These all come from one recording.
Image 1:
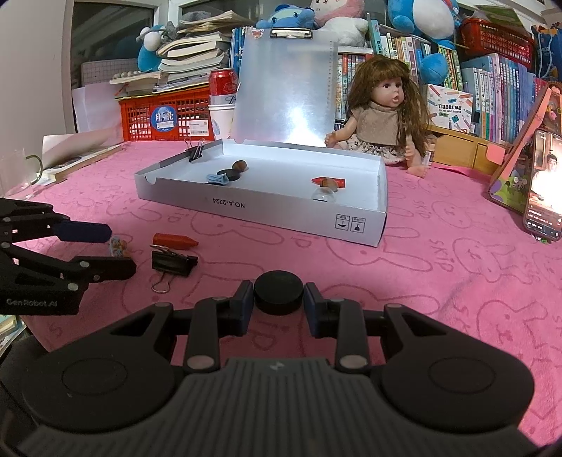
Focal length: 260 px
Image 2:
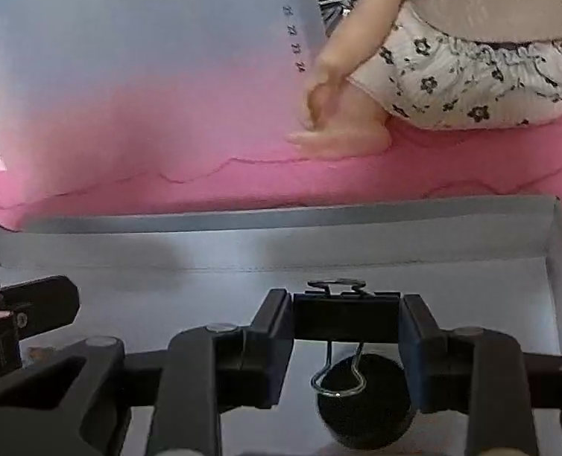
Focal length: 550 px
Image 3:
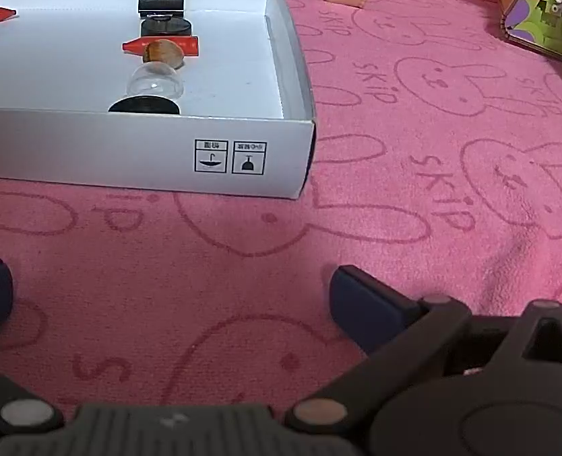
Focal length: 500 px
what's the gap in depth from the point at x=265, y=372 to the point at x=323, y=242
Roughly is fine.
I'd say 0.04 m.
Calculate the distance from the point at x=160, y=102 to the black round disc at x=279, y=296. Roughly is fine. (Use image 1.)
Best guess: 0.72 m.
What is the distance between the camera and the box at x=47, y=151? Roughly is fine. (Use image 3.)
Approximately 0.18 m.
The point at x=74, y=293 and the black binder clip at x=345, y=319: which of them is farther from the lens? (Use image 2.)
the point at x=74, y=293
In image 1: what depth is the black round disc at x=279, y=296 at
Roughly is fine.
Close to 0.14 m.
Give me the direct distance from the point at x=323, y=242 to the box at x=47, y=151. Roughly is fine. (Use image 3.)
About 0.11 m, straight-line.
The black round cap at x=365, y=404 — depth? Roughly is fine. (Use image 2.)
I'd estimate 0.18 m.
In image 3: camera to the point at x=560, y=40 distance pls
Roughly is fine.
About 0.38 m from the camera.
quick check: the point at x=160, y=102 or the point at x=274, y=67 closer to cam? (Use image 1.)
Closer: the point at x=274, y=67
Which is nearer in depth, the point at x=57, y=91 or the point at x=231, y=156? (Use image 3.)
Should be the point at x=231, y=156.
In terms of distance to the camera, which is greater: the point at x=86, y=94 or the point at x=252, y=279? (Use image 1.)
The point at x=86, y=94 is more distant.
